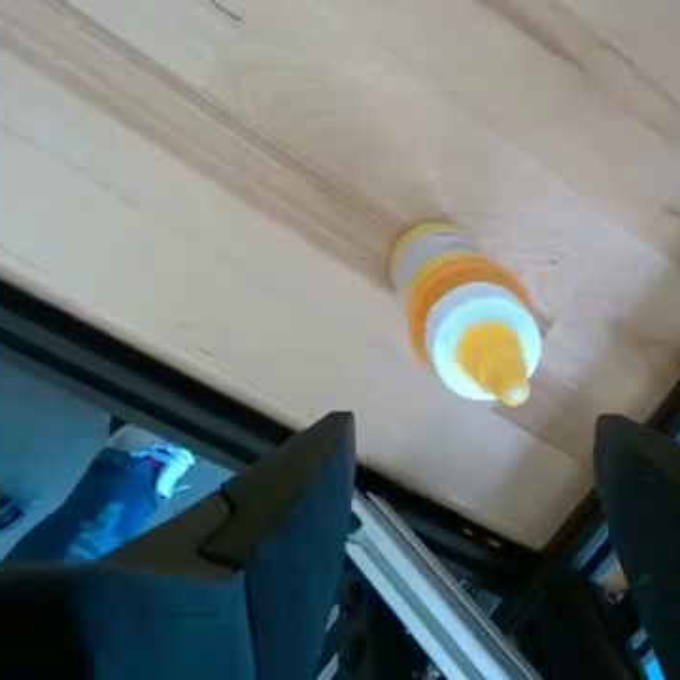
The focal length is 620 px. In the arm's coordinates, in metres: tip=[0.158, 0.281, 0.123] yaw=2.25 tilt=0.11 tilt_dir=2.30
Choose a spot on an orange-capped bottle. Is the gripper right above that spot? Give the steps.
Orange-capped bottle: at (461, 331)
Where the gripper would land: (448, 350)
Offset right in the image ≈ 0.004 m
Offset up in the image ≈ 0.005 m
Image right, in the arm's axes = (cos(yaw), sin(yaw)) = (cos(2.25), sin(2.25)) = (-0.628, 0.778)
Image up, in the arm's axes = (-sin(yaw), cos(yaw)) = (-0.778, -0.628)
Move = offset right * image right + offset up * image up = 0.004 * (-0.628, 0.778) + 0.005 * (-0.778, -0.628) = (-0.006, 0.000) m
Goal = tip + move = (0.158, 0.281) + (-0.006, 0.000) = (0.152, 0.281) m
Length of the move = sqrt((-0.006)^2 + 0.000^2) = 0.006 m
Lined up (within 0.02 m)? 0.006 < 0.02, so yes
